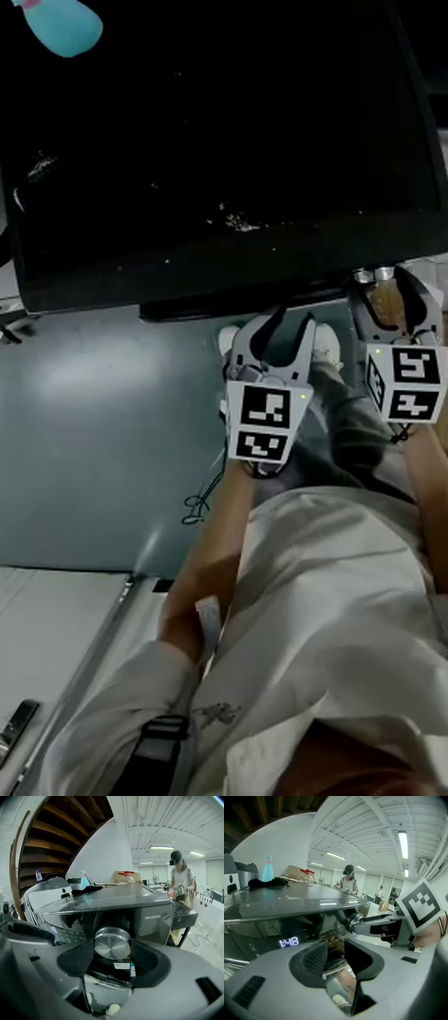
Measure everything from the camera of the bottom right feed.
Question: In terms of distance to the camera, which is greater: the lit display located at column 288, row 941 or point column 301, row 877?
Answer: Point column 301, row 877

Question: Point column 293, row 929 is how far from the camera? Answer in centimeters.
Answer: 9.1 centimetres

Question: Which object has the greater depth, point column 336, row 914 or point column 293, row 853?
Answer: Point column 293, row 853

Question: Camera-wise, point column 290, row 896 or point column 370, row 879, which is closer?
Answer: Point column 290, row 896

Question: Give me the range from the camera to point column 299, row 850. Answer in centimeters.
Answer: 99.6 centimetres

Question: What's the spatial distance between point column 293, row 853 and point column 293, row 929? Answer in centimeters.
Answer: 162.2 centimetres

